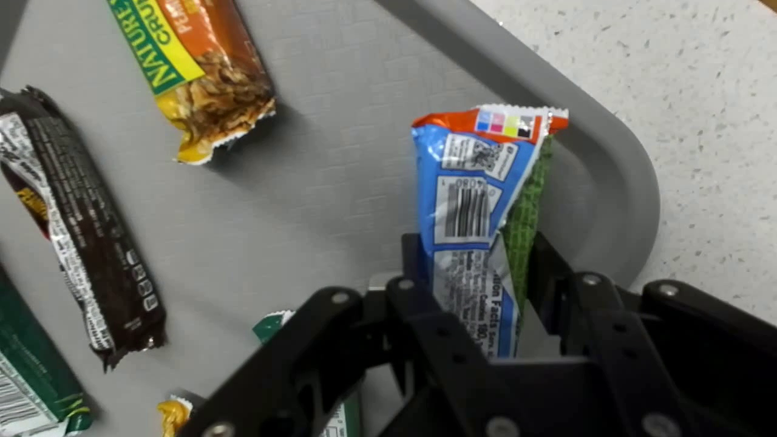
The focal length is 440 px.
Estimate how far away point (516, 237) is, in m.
0.15
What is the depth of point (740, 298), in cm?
21.3
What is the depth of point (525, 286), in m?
0.16
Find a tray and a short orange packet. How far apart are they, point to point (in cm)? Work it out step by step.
Tray: pixel (268, 225), depth ≈ 21.6 cm
Short orange packet: pixel (187, 37), depth ≈ 16.6 cm
Offset in the image plane ≈ 7.4 cm
Depth offset = 21.6 - 16.6 = 5.0 cm
Total distance = sqrt(offset in the image plane^2 + depth offset^2) = sqrt(7.4^2 + 5.0^2) = 8.9 cm
